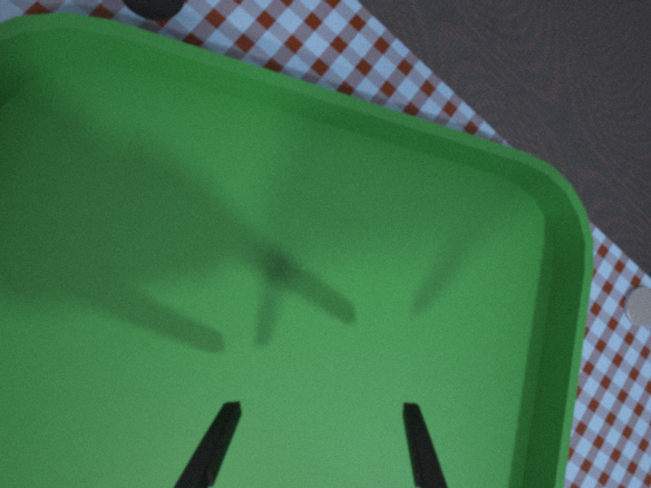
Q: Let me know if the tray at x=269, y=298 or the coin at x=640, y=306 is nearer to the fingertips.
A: The tray.
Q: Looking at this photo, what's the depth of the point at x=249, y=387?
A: About 0.149 m.
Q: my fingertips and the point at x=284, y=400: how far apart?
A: I estimate 0.036 m.
